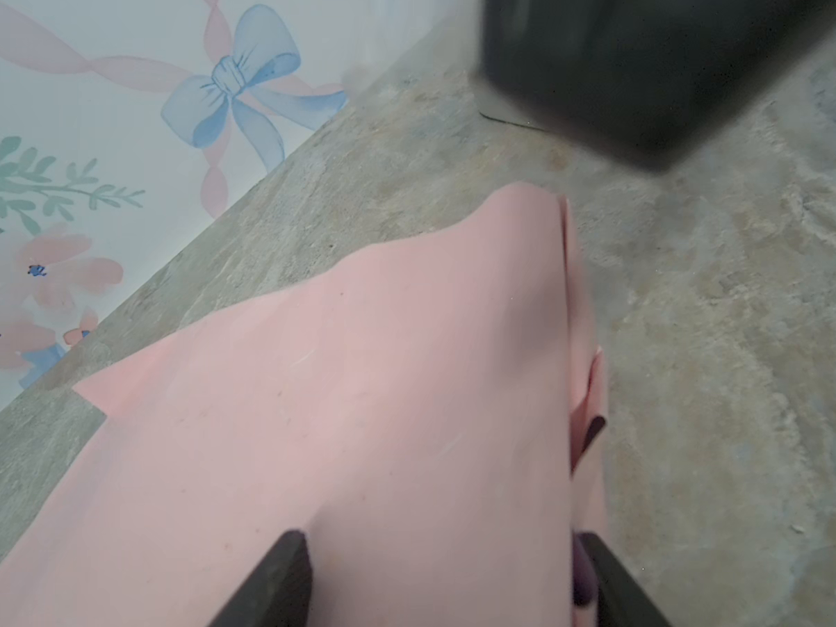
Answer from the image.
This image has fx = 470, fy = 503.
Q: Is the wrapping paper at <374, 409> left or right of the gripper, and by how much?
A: left by 1.6 centimeters
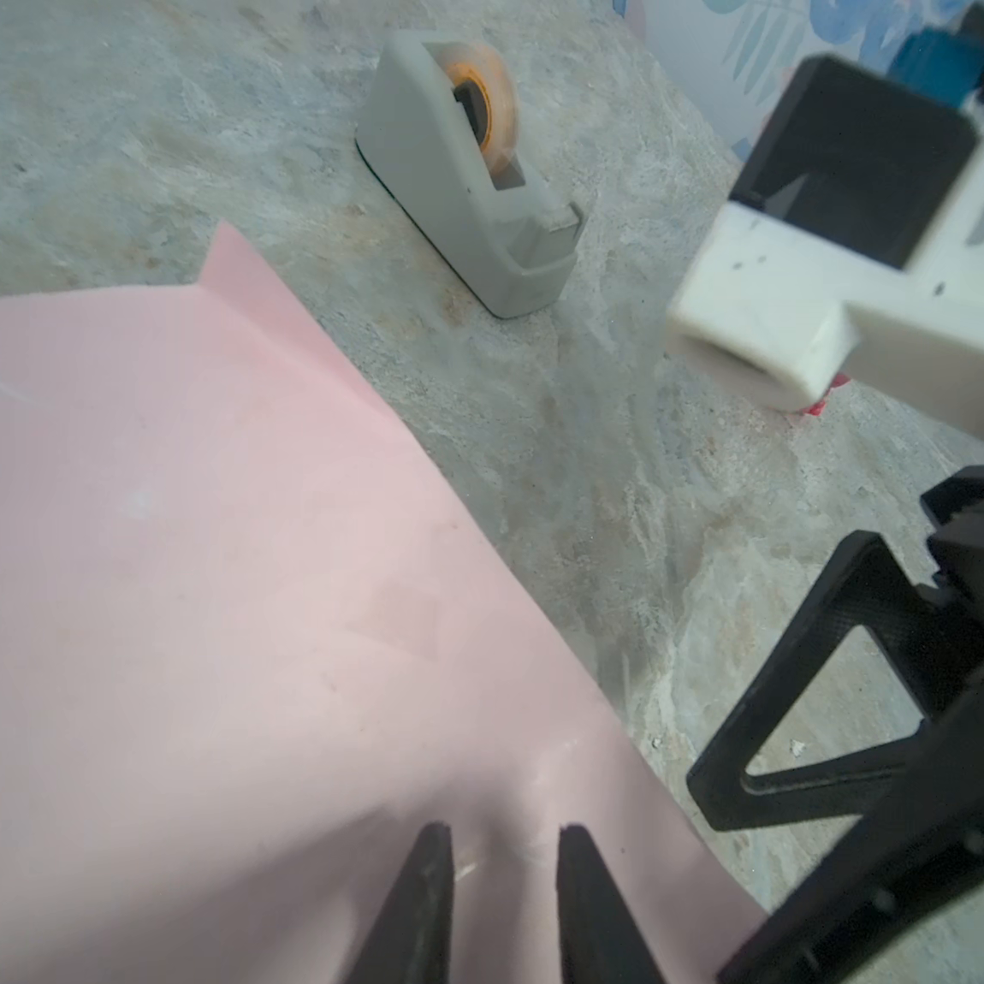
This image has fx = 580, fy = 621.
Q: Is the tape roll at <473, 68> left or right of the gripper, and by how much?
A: left by 1.6 centimeters
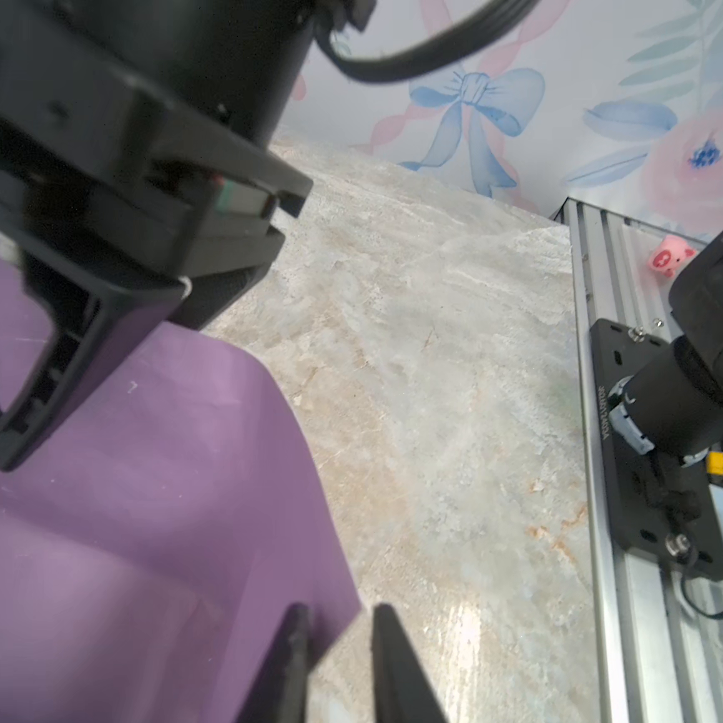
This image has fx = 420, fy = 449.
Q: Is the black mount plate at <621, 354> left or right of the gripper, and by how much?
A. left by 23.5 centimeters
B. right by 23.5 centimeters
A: B
